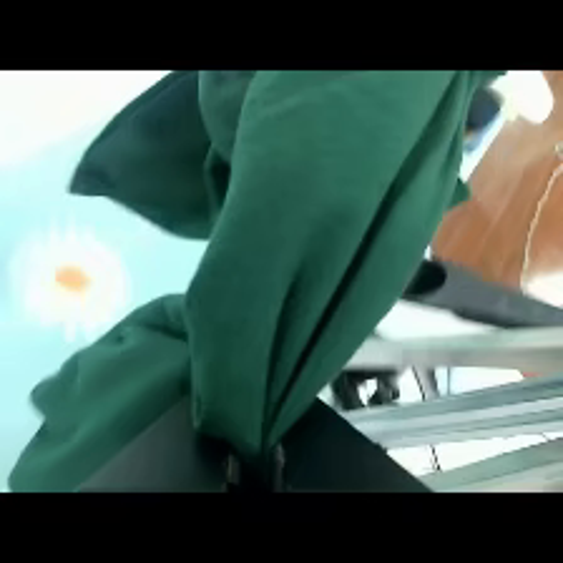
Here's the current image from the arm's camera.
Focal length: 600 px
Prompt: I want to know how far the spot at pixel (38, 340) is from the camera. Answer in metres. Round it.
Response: about 0.54 metres

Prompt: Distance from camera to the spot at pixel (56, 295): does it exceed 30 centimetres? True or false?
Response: true

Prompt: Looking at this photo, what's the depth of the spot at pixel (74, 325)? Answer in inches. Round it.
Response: about 22 inches

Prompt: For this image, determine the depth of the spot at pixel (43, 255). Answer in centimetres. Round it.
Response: about 58 centimetres

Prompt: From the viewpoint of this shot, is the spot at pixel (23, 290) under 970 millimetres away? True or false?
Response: true

